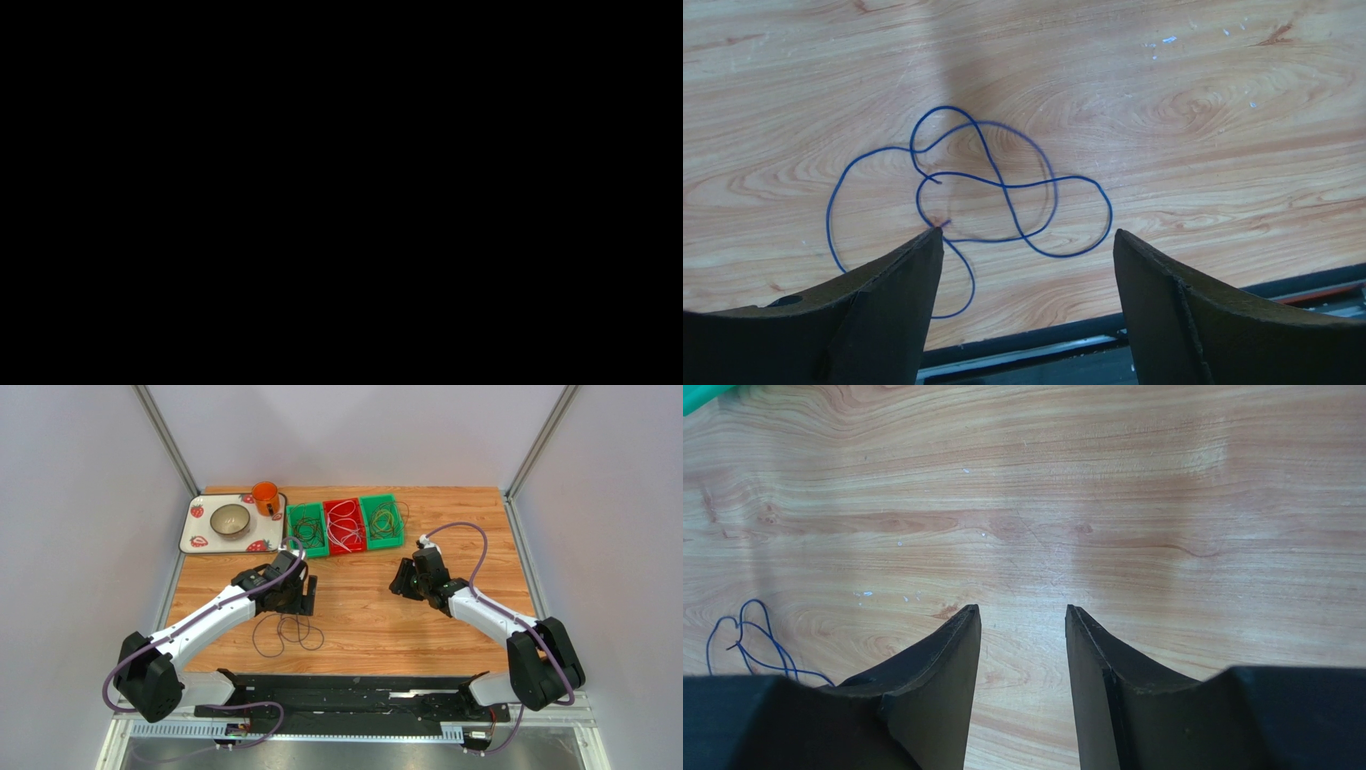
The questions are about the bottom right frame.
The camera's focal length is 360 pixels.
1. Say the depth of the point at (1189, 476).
17.0 cm
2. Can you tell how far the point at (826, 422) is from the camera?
25.6 cm
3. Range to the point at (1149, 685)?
6.7 cm
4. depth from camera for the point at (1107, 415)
17.9 cm
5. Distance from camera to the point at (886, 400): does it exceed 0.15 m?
yes
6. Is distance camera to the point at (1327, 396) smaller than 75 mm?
no
